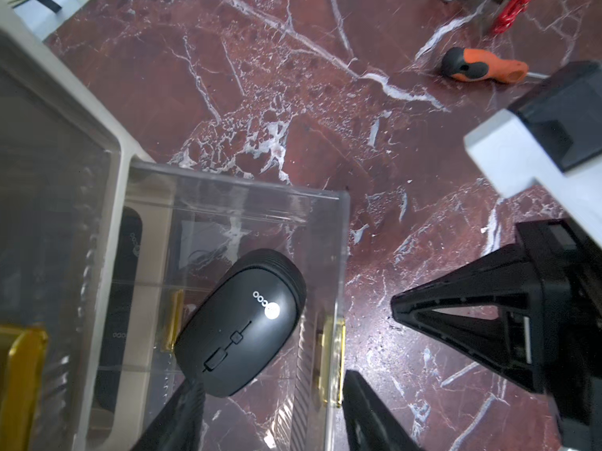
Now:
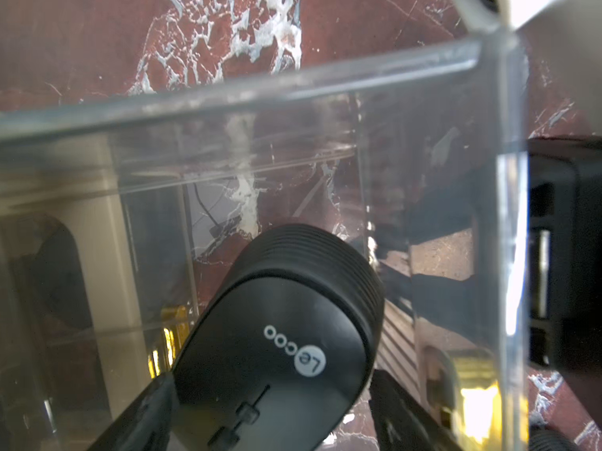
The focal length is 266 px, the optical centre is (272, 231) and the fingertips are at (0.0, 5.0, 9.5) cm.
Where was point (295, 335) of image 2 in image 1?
[267, 297]
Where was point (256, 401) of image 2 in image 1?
[242, 330]
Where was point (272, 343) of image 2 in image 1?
[256, 300]
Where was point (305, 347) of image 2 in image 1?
[271, 303]
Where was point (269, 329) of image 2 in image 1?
[255, 292]
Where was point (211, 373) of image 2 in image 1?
[218, 314]
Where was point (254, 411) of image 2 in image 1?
[240, 336]
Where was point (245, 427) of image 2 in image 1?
[233, 346]
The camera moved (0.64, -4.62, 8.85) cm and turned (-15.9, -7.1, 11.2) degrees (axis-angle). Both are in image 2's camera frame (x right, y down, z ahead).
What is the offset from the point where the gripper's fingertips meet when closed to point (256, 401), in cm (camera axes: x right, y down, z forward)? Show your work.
Same point in image 1: (242, 330)
Lens distortion: small
Without the rotation = (242, 330) rotated by (15.9, 7.1, -11.2) degrees = (287, 253)
Parallax in y = 253 - 401 = -148 px
Pixels from centre = 253 - 231 = 22 px
Depth = (focal length * move down - pixels from centre * move ahead) / parallax = (266 * (-4.62) - 22 * 8.85) / (-148) = (-1228.92 - 194.7) / (-148) = -1423.62 / (-148) = 9.6 cm
Right of the camera ≈ -0.6 cm
Down from the camera ≈ 5.7 cm
Offset = (right, down, depth) - fingertips = (-0.6, 5.7, 9.6) - (0.0, 5.0, 9.5) = (-0.6, 0.7, 0.1) cm
Would closing now pinch that exact spot? yes
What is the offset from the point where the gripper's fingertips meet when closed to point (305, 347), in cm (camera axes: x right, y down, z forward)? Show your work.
Same point in image 1: (271, 303)
Lens distortion: small
Without the rotation = (271, 303) rotated by (15.9, 7.1, -11.2) degrees = (310, 224)
Parallax in y = 224 - 347 = -123 px
Pixels from centre = 224 - 231 = -7 px
Depth = (focal length * move down - pixels from centre * move ahead) / parallax = (266 * (-4.62) - (-7) * 8.85) / (-123) = (-1228.92 - (-61.95)) / (-123) = -1166.97 / (-123) = 9.5 cm
Right of the camera ≈ 1.2 cm
Down from the camera ≈ 3.9 cm
Offset = (right, down, depth) - fingertips = (1.2, 3.9, 9.5) - (0.0, 5.0, 9.5) = (1.2, -1.1, 0.0) cm
Would closing now pinch that exact spot? maybe
